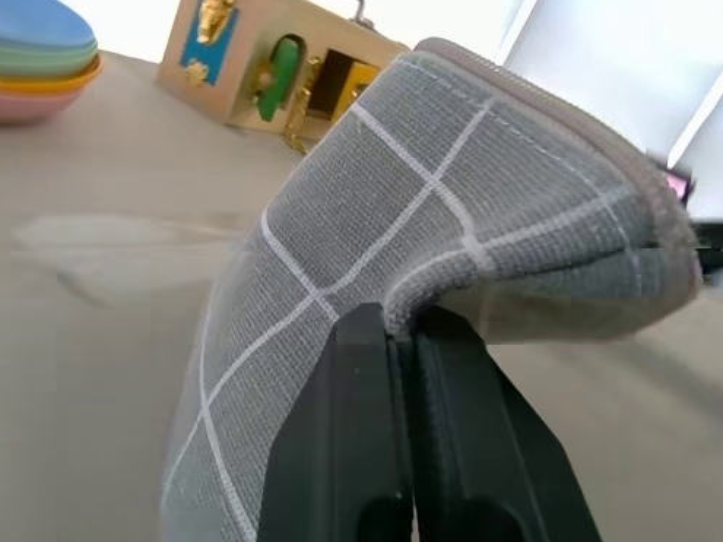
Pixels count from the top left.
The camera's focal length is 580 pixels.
Looking at this photo, what's the depth of pixel (x=268, y=330)? Tell me briefly.
Answer: Maybe 12.2 centimetres.
Tell me the distance from the camera to pixel (x=519, y=209). Answer in a sentence.
Answer: Pixel (x=519, y=209) sits about 8.9 centimetres away.
quick q: pixel (x=587, y=237) under 16 centimetres from the cam?
Answer: Yes
Which of pixel (x=273, y=219) and pixel (x=178, y=104) is at the greater distance from the camera? Answer in a sentence.
Answer: My answer is pixel (x=178, y=104).
Depth estimate for pixel (x=636, y=181), please. Tell me briefly.
Answer: Looks like 7.9 centimetres.
What's the depth to pixel (x=644, y=262)? Answer in a sentence.
Answer: Pixel (x=644, y=262) sits about 7.9 centimetres away.
Find the distance between pixel (x=519, y=209) and pixel (x=644, y=262). Tell me briefly.
Answer: About 1.9 centimetres.
